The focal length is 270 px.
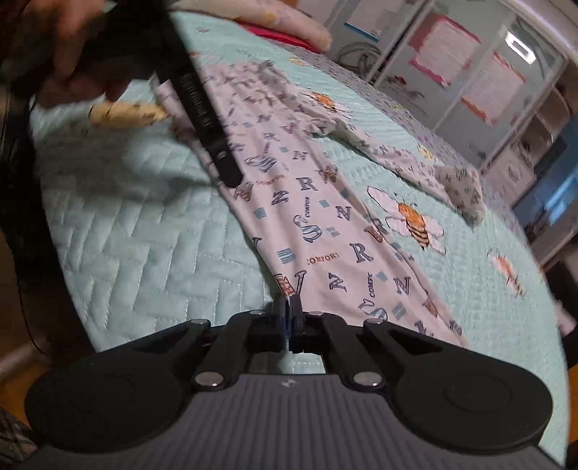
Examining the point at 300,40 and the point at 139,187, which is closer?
the point at 139,187

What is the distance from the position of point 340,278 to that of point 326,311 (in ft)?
0.113

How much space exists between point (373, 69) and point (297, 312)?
2.736 m

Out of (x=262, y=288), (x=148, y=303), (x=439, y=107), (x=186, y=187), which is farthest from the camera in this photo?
(x=439, y=107)

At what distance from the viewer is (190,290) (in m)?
0.144

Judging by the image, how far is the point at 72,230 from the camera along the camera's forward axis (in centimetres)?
12.6

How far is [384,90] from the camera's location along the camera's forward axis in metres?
2.164

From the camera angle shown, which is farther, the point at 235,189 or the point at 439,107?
the point at 439,107

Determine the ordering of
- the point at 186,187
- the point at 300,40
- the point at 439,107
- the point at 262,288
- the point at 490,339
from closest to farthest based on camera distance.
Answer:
the point at 262,288
the point at 186,187
the point at 490,339
the point at 300,40
the point at 439,107

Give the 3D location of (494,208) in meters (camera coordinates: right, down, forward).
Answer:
(0.796, -0.113, 0.824)

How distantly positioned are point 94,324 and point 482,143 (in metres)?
2.644

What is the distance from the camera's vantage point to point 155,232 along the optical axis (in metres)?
0.158

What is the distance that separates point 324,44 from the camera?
1529 millimetres

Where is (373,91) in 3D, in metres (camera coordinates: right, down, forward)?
(0.442, -0.773, 1.228)

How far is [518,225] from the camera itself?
0.929 m

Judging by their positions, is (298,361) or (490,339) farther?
(490,339)

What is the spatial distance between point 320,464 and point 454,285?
31.9cm

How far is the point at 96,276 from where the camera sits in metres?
0.120

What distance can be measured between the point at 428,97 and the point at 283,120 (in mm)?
2323

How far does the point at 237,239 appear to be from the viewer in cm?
18.5

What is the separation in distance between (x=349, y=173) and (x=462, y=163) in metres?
1.103

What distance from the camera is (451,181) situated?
0.500 metres

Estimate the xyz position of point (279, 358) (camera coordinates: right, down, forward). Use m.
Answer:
(-0.006, 0.069, 0.143)
